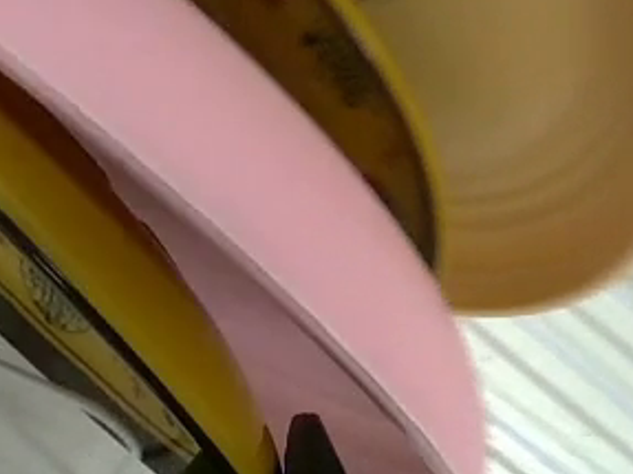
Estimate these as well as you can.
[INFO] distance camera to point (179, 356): 4.3 inches
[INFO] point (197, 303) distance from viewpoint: 4.4 inches
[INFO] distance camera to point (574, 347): 12.2 inches
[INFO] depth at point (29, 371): 10.7 inches
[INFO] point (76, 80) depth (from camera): 3.3 inches
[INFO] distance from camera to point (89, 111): 3.3 inches
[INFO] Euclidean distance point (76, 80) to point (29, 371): 8.1 inches
